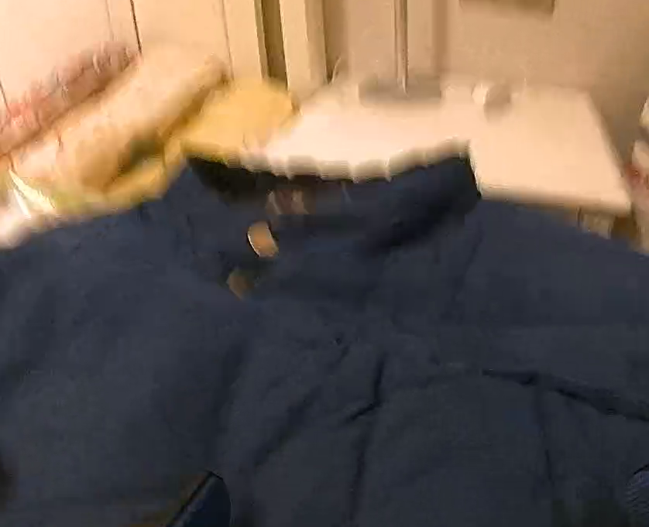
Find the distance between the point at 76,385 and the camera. Looking through the camera, the point at 76,385 is about 15.1 cm away.
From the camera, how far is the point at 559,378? Looking through the camera, the point at 559,378 is about 12.9 cm away.
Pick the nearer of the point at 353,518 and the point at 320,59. For the point at 353,518 versus the point at 320,59, closer to the camera is the point at 353,518.
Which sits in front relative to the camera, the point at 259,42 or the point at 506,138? Of the point at 259,42 and the point at 506,138, the lower depth value goes to the point at 506,138.
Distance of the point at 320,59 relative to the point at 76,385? The estimated distance from the point at 320,59 to the point at 76,385 is 88.7 cm.
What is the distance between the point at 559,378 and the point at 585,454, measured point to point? The estimated distance from the point at 585,454 to the point at 559,378 is 2.8 cm.
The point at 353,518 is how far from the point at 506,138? Going straight from the point at 506,138 to the point at 353,518 covers 67.0 cm.
